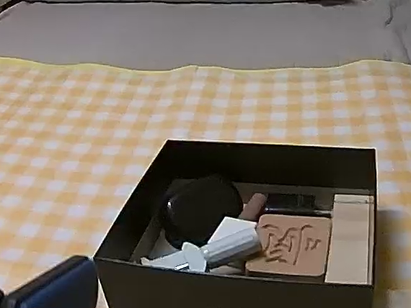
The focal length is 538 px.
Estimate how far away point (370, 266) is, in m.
0.413
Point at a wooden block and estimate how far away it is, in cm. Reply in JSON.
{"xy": [352, 238], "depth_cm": 44.9}
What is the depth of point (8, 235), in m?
0.475
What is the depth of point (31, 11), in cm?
107.0
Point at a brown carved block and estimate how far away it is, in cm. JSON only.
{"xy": [290, 242], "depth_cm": 44.5}
